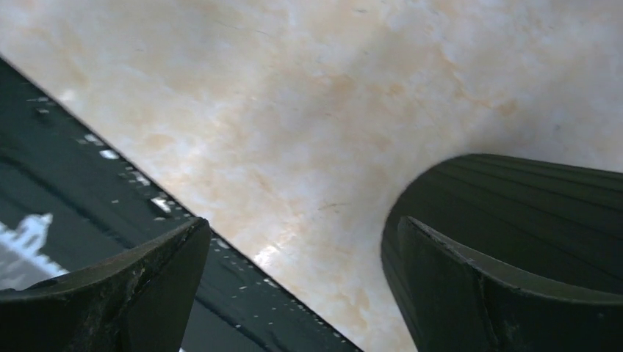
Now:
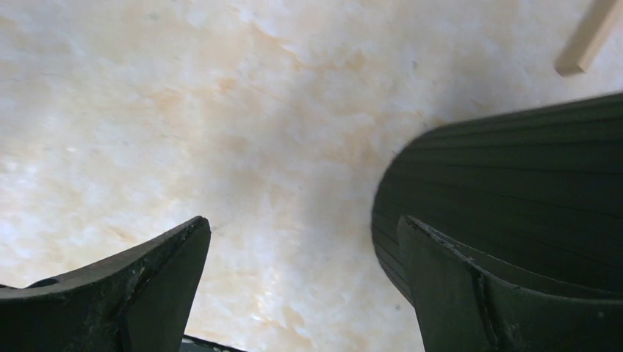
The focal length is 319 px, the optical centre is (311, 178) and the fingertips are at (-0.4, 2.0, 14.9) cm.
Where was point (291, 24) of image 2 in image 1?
[470, 56]
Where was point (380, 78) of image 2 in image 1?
[521, 129]
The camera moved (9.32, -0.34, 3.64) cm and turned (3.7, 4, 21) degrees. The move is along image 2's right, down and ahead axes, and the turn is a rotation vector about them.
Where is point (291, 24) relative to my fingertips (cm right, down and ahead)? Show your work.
In image 1: (470, 56)
Lens distortion: small
Without the rotation = (470, 56) rotated by (-3.7, -4, -21) degrees = (393, 40)
Parallax in x = 393 - 291 = 102 px
Pixels from centre = 393 - 311 = 82 px
Depth = (focal length × move right - pixels from centre × move ahead) / parallax = (319 × 9.32 - 82 × 3.64) / 102 = (2973.08 - 298.48) / 102 = 2674.6 / 102 = 26.2 cm
Right of the camera ≈ -1.7 cm
Down from the camera ≈ -12.8 cm
Offset = (right, down, depth) - fingertips = (-1.7, -12.8, 26.2) - (-0.4, 2.0, 14.9) = (-1.3, -14.8, 11.3) cm
Between the fingers? no
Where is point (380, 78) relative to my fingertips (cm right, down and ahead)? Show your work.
In image 1: (521, 129)
Lens distortion: small
Without the rotation = (521, 129) rotated by (-3.7, -4, -21) degrees = (462, 87)
Parallax in x = 462 - 380 = 82 px
Pixels from centre = 462 - 311 = 151 px
Depth = (focal length × move right - pixels from centre × move ahead) / parallax = (319 × 9.32 - 151 × 3.64) / 82 = (2973.08 - 549.64) / 82 = 2423.44 / 82 = 29.6 cm
Right of the camera = (x - centre x) × depth / focal length = (380 - 311) × 29.6 / 319 = 6.4 cm
Down from the camera = (y - centre y) × depth / focal length = (78 - 178) × 29.6 / 319 = -9.3 cm
Offset = (right, down, depth) - fingertips = (6.4, -9.3, 29.6) - (-0.4, 2.0, 14.9) = (6.8, -11.3, 14.7) cm
Between the fingers? no
